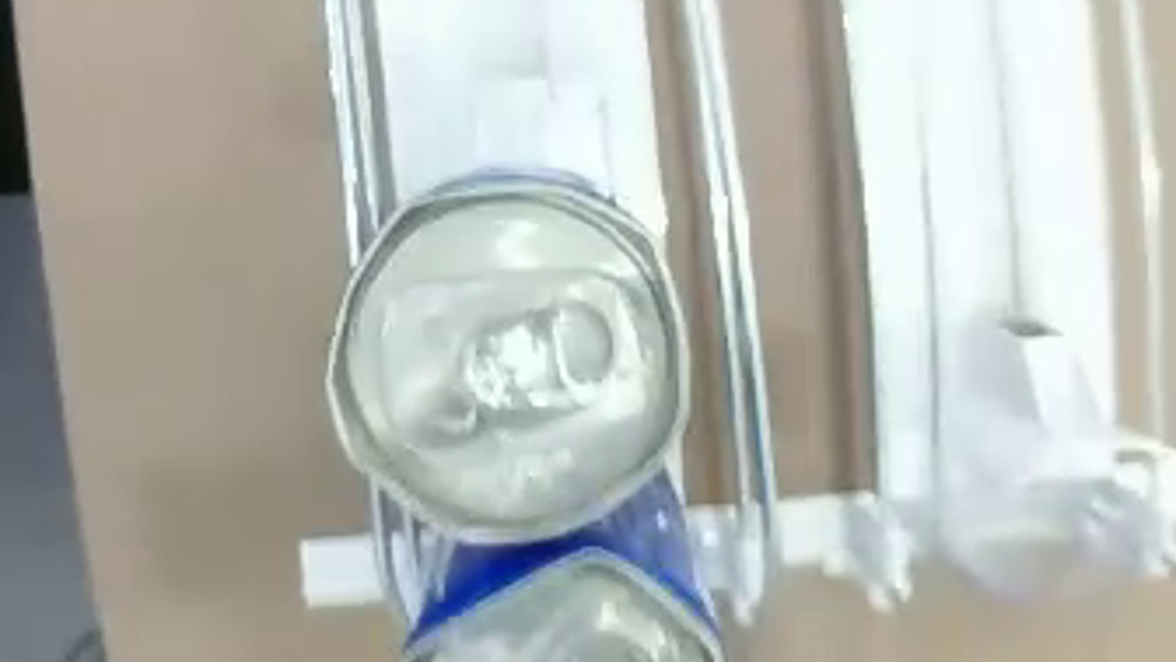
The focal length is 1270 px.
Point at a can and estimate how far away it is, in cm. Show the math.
Position in the image: (509, 359)
Opposite edges: (507, 173), (507, 541)
Size in the image = 541 - 173 = 368 px
Real size ≈ 5.2 cm
Depth = focal length · real size / size in the image = 1270 · 5.2 / 368 = 17.9 cm
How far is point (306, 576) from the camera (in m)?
0.33
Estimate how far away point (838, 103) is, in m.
0.30
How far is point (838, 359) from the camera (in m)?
0.31
